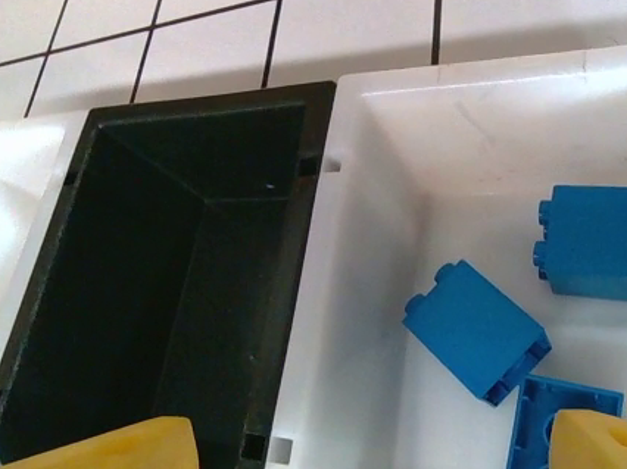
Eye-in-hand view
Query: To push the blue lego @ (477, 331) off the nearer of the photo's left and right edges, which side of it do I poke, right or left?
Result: Left
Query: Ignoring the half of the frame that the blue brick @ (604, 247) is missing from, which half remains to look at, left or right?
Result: Right
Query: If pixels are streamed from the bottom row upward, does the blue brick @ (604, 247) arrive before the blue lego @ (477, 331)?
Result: No
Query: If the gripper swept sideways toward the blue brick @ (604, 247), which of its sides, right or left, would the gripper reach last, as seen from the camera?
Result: Right
